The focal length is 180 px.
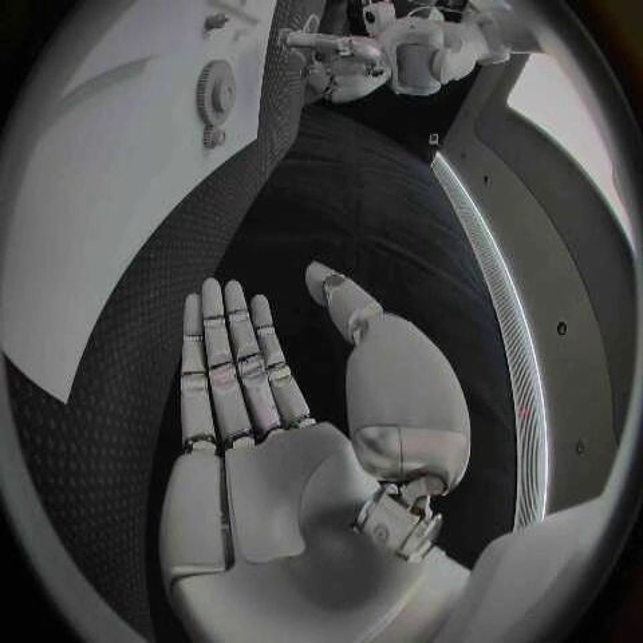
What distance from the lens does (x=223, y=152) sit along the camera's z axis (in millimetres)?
186

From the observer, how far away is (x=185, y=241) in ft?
0.585

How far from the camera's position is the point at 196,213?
0.604ft

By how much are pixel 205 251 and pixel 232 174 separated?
11.3cm

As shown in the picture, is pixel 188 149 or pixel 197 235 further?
pixel 197 235

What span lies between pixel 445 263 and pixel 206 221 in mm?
1546

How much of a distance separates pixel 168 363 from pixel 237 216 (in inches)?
10.08

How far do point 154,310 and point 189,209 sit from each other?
0.331ft

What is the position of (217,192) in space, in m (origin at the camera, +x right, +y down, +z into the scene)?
(-0.146, -0.152, 0.218)

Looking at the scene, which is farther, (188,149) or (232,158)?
(232,158)

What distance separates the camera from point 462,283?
116.1cm

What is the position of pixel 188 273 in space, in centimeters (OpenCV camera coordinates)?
(-17.0, -5.0, 20.2)

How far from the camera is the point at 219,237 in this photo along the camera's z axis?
26.8 cm

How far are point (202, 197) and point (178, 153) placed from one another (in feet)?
0.249

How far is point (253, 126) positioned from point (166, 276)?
25.8 cm

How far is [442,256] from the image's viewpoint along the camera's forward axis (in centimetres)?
121.3

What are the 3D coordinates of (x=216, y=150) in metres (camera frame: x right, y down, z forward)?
(-0.127, -0.173, 0.170)

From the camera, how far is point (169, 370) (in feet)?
0.624

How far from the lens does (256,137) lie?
0.269 m

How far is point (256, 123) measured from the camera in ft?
0.804
